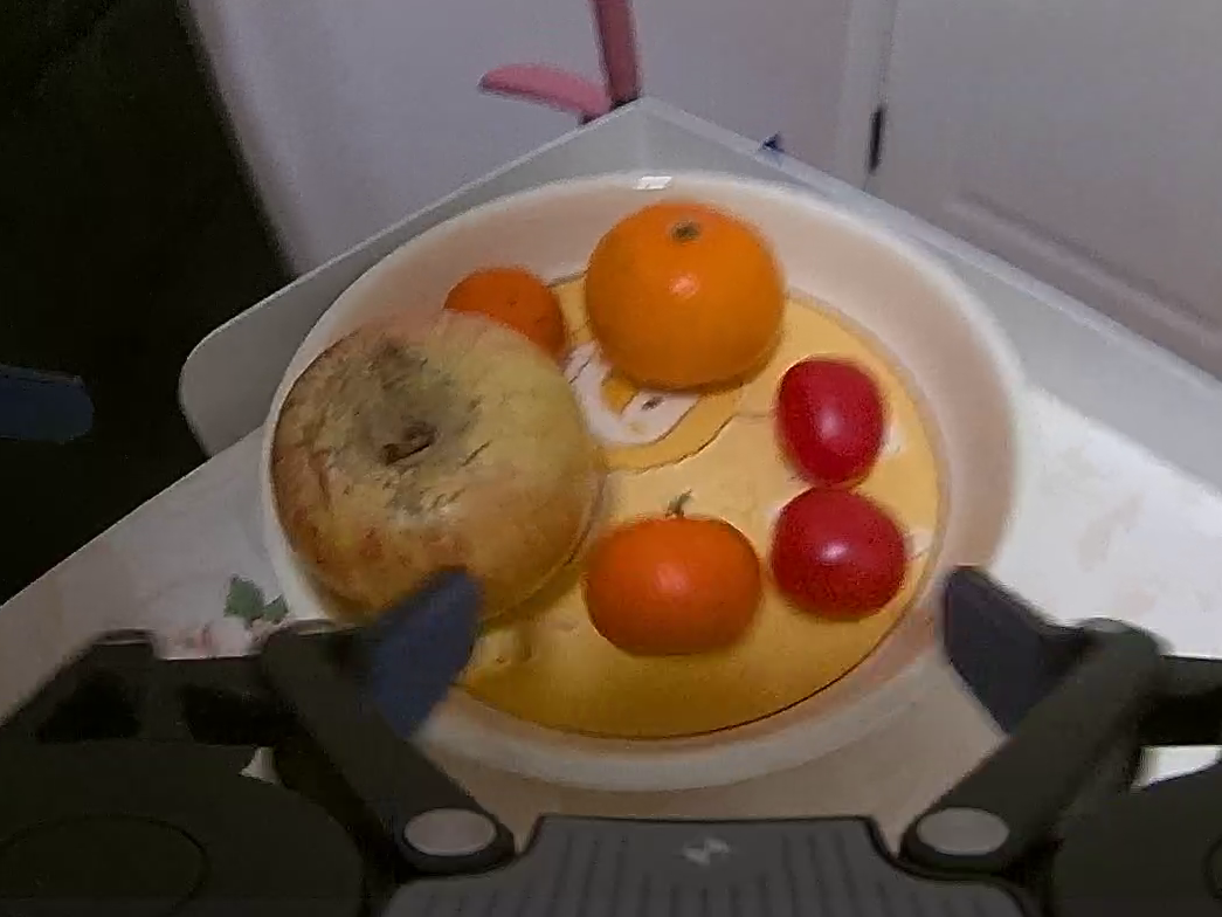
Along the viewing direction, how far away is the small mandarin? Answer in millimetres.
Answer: 180 mm
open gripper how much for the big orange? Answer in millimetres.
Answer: 57 mm
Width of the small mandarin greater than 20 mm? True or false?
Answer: True
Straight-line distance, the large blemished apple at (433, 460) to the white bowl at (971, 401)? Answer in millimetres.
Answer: 142 mm
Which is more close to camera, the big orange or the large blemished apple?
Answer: The large blemished apple
